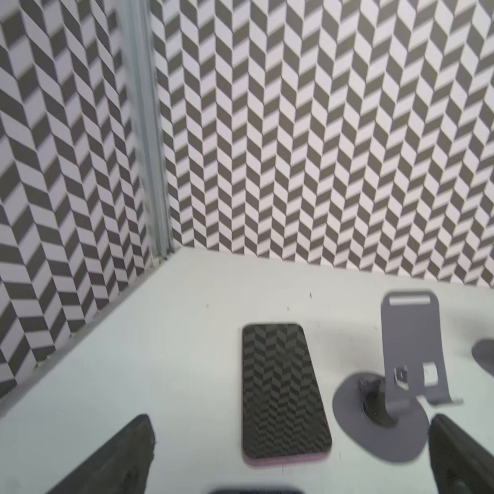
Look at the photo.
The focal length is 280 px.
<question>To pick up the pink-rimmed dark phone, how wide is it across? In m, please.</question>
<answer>0.07 m</answer>
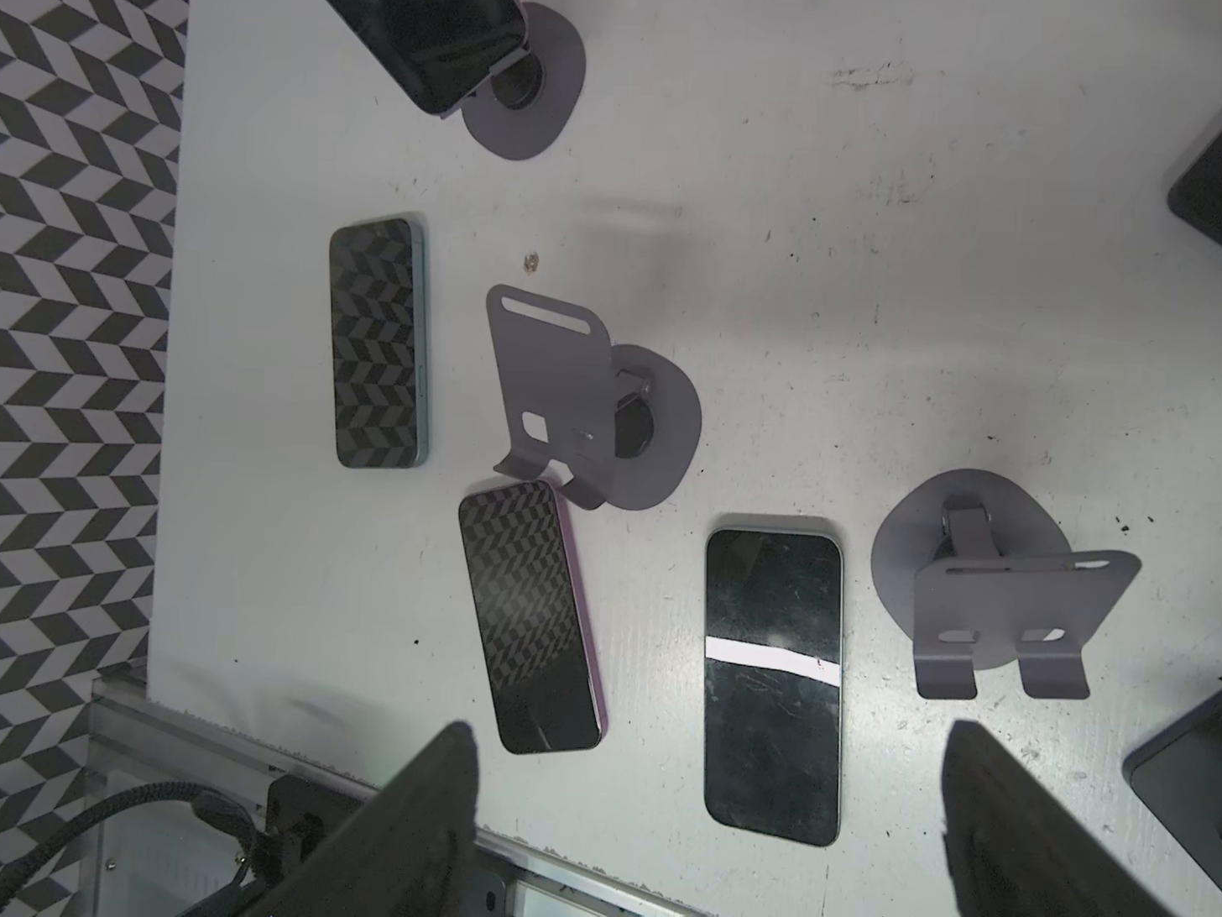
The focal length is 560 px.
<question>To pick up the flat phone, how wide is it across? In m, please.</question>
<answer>0.07 m</answer>
